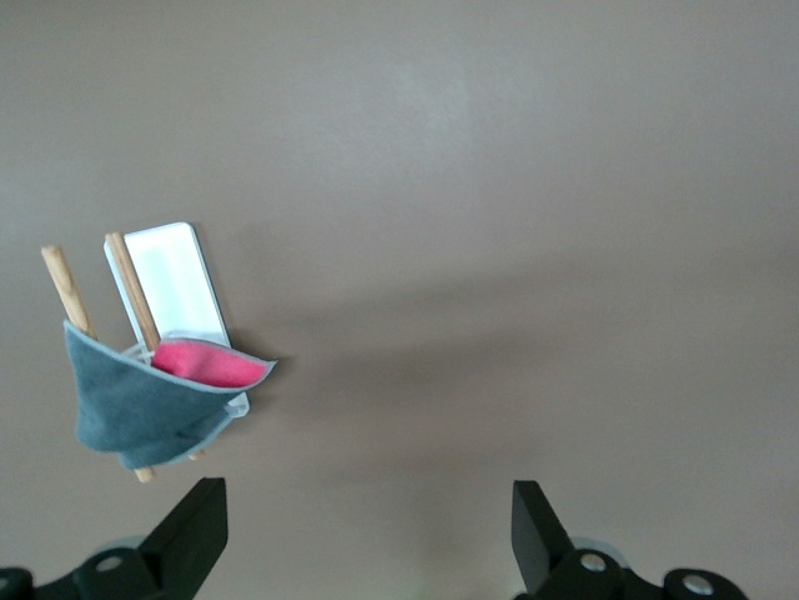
sideways and up-down TCP shift to the rods near [60, 285] (cm) = 29.8 left, then 5.6 up
fingertip approach offset of the towel near [131, 408] (cm) = 28.2
the towel near [131, 408] side-to-side offset from the fingertips (cm) = 24.5 left
